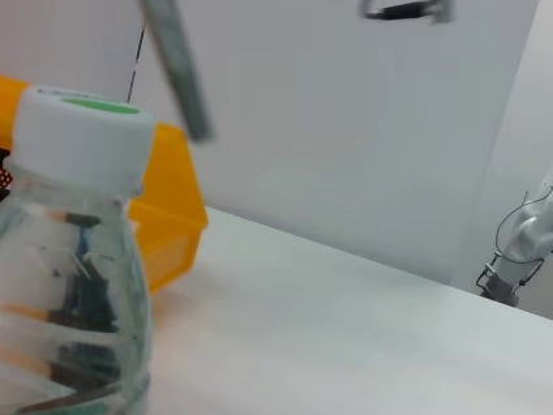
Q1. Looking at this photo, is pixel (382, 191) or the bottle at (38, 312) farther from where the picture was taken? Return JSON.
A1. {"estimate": "pixel (382, 191)"}

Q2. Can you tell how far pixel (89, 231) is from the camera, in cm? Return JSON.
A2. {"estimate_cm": 18.3}

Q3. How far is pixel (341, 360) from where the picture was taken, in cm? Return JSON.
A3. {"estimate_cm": 54.7}

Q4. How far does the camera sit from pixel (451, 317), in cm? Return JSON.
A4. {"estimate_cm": 70.4}

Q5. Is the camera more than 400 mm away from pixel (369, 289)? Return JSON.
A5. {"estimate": true}

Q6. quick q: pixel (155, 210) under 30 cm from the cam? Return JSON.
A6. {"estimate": false}

